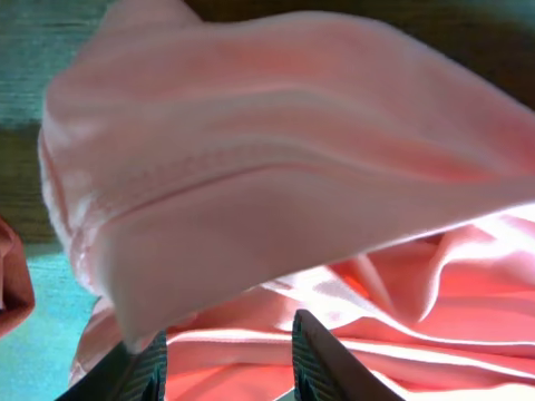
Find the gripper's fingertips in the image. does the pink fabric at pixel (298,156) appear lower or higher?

higher

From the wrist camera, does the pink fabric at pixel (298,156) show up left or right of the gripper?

right

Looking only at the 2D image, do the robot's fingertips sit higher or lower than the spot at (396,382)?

higher

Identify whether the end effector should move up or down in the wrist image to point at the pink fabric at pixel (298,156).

up

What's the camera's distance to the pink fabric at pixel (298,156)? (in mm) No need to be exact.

72 mm

